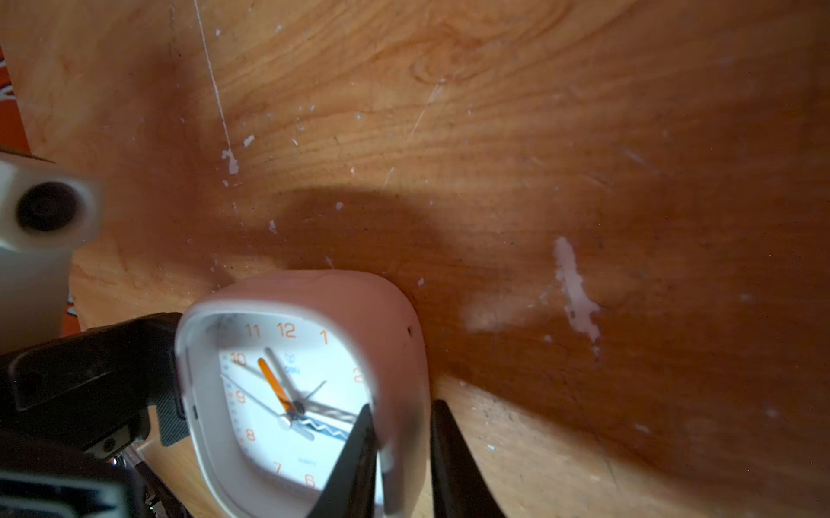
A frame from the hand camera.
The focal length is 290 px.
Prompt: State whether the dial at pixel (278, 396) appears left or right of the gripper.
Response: Left.

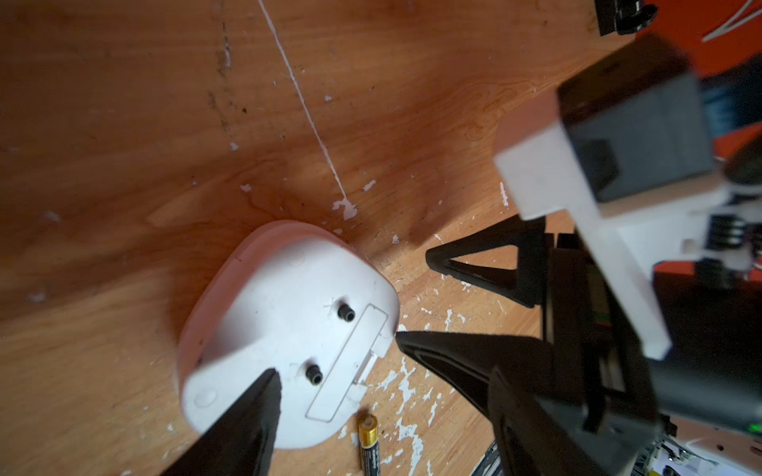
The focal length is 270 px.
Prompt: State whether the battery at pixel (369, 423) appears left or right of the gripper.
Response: Left.

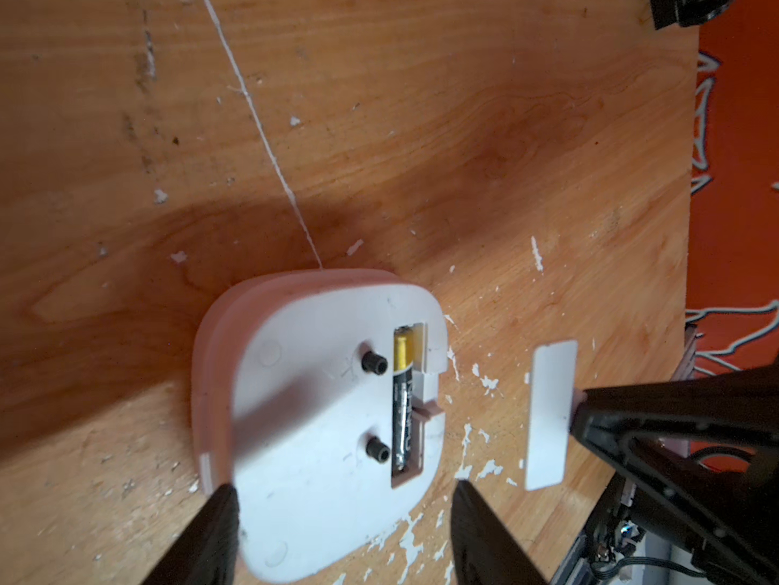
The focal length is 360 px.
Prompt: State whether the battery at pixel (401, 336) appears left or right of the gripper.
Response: Right.

